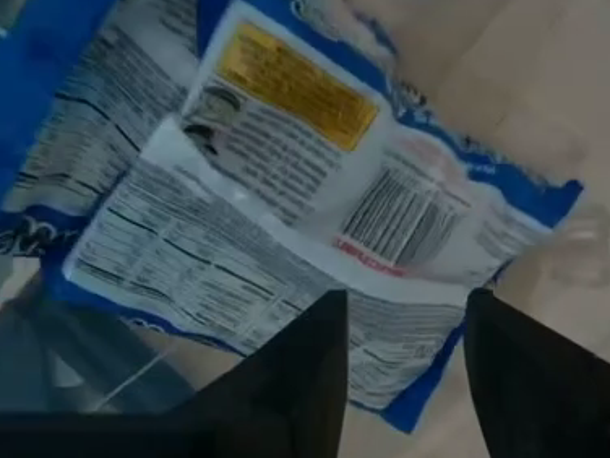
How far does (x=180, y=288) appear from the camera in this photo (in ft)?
0.46

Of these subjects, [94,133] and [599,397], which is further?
[94,133]

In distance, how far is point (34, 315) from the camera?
260mm

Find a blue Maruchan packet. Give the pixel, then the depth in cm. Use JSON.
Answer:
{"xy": [284, 207], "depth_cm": 12.7}

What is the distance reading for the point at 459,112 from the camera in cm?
19.5

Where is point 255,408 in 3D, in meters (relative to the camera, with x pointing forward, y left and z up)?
(0.061, 0.006, -0.021)

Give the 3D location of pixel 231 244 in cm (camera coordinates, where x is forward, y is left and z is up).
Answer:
(13.1, 1.8, -0.4)

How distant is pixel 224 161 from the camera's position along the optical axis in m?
0.12

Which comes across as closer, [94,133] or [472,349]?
[472,349]

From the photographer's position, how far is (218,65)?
11.0cm

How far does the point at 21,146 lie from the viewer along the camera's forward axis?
0.372ft

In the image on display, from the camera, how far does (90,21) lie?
105 millimetres

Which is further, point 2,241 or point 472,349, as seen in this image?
point 2,241

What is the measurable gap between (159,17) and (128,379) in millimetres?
183

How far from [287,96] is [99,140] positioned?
44 mm

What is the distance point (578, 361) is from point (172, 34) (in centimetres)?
9.9

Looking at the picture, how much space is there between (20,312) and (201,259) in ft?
0.56

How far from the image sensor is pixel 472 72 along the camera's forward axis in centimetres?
19.2
